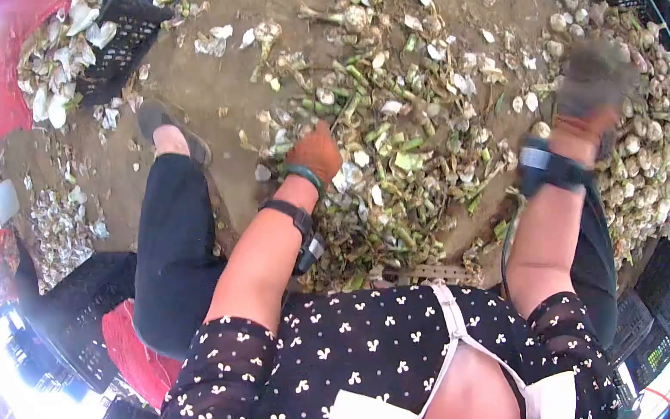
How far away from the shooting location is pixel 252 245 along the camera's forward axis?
27.1cm

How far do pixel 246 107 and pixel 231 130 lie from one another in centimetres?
5.9

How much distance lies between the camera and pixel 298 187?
37.7 cm

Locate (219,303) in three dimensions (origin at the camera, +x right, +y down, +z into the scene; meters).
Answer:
(-0.112, 0.095, 0.232)

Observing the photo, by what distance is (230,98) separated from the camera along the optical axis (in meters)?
0.467

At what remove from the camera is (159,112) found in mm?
489

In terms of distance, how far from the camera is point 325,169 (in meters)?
0.403

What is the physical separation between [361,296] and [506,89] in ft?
1.569

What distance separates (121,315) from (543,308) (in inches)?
25.86

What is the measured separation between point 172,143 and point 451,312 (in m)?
0.523

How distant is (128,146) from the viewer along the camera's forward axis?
521 millimetres

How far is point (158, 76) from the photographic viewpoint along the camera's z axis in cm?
45.6

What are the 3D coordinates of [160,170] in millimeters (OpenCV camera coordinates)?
(-313, -65, 396)

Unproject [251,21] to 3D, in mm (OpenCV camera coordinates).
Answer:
(-159, -359, 395)

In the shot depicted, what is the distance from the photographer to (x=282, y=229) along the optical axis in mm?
309

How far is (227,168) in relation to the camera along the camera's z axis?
1.791 feet
